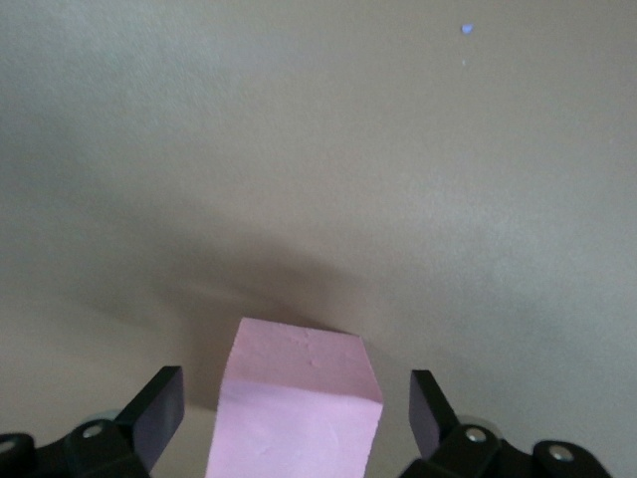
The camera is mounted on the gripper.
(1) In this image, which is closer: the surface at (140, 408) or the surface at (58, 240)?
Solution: surface at (140, 408)
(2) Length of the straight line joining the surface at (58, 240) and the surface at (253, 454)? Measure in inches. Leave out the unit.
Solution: 5.5
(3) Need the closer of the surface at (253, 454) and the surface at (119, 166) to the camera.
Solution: surface at (253, 454)
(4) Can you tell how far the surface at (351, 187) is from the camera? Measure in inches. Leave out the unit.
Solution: 7.6
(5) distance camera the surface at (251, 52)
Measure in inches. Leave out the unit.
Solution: 7.0
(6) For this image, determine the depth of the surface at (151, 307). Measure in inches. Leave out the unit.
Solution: 7.8
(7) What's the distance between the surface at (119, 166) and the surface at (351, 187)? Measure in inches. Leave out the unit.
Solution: 4.4
